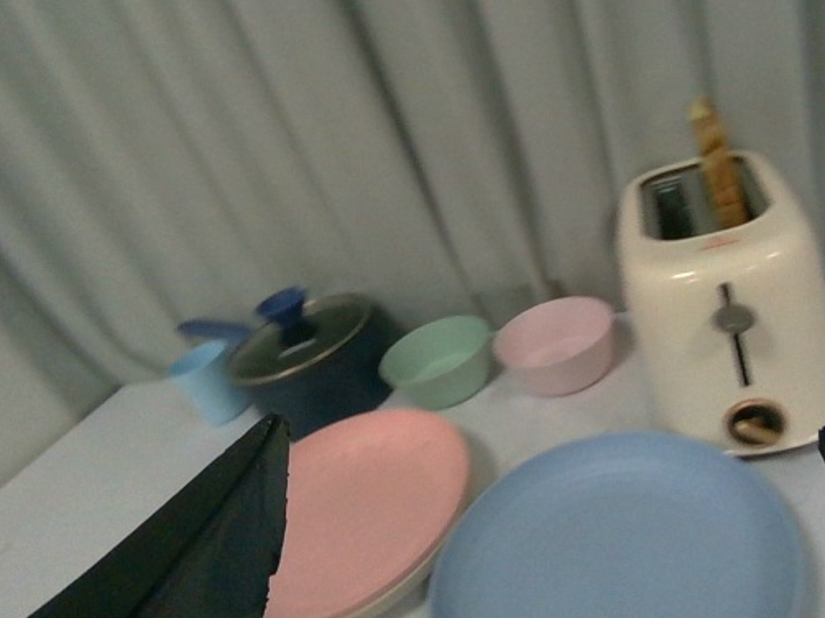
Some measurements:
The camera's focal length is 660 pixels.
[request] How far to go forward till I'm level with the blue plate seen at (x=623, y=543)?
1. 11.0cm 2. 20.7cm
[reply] 2
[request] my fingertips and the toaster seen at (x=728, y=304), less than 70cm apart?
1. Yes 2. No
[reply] 1
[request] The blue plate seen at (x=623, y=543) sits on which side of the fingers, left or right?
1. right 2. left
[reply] 1
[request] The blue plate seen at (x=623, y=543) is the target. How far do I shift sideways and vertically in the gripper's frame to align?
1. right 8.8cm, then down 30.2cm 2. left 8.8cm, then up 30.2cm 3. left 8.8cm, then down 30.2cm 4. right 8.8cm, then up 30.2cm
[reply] 1
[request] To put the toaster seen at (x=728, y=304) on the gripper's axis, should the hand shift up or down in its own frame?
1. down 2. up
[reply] 1
